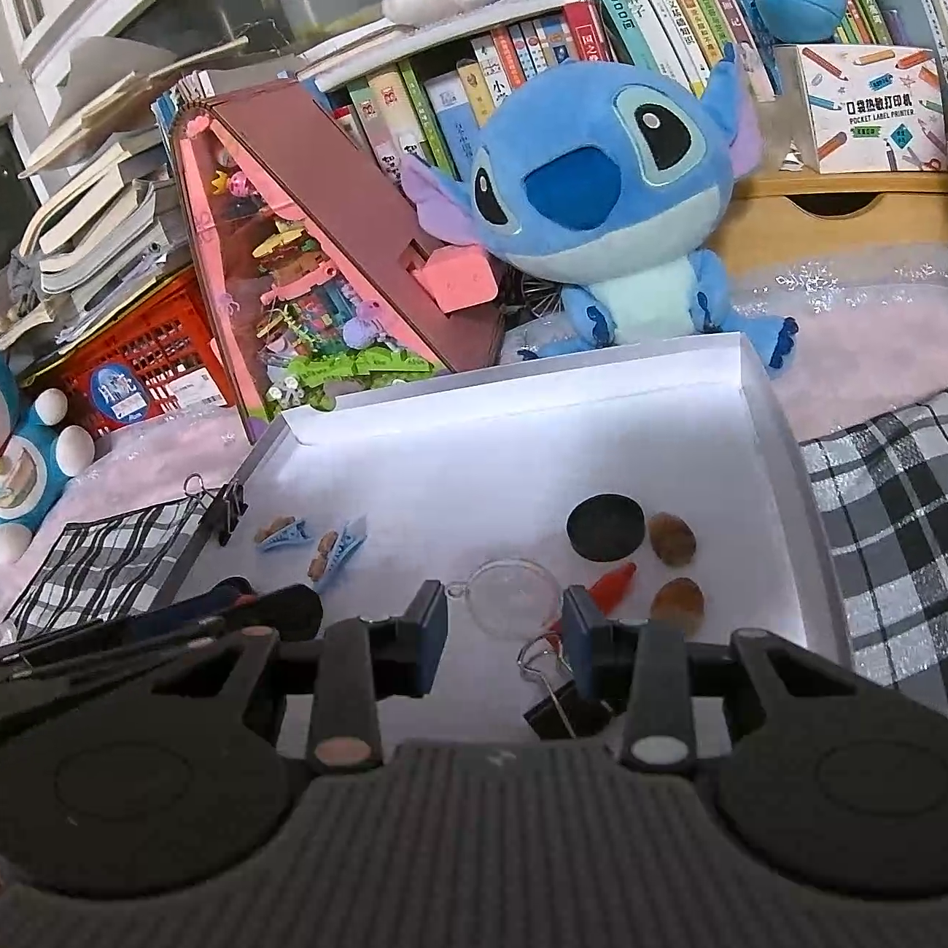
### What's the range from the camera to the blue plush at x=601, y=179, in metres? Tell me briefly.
The blue plush at x=601, y=179 appears at a camera distance of 0.223m.

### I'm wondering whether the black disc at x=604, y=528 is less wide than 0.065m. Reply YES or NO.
YES

